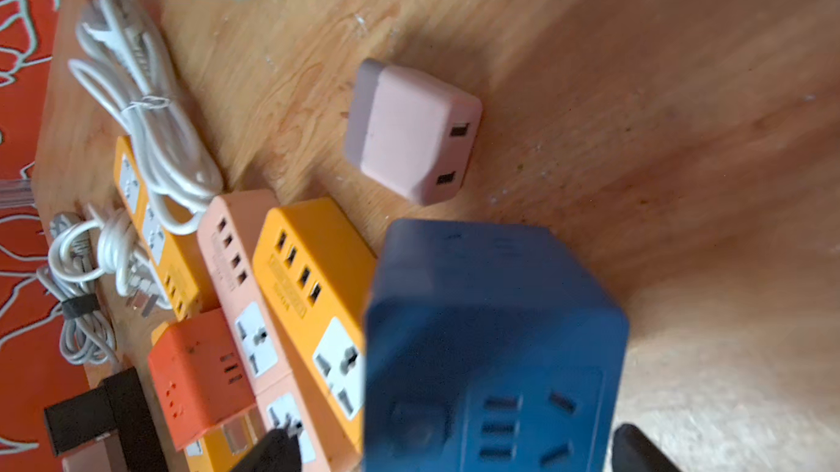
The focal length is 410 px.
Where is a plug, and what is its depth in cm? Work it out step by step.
Position in the image: (413, 121)
Opposite edges: (349, 117), (470, 152)
Span in pixels = √((470 − 349)² + (152 − 117)²) = 126 px
Real span ≈ 4.9 cm
Depth = focal length × real span / span in pixels = 410 × 4.9 / 126 = 15.9 cm
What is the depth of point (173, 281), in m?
0.293
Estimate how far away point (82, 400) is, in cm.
44.7
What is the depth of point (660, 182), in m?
0.125
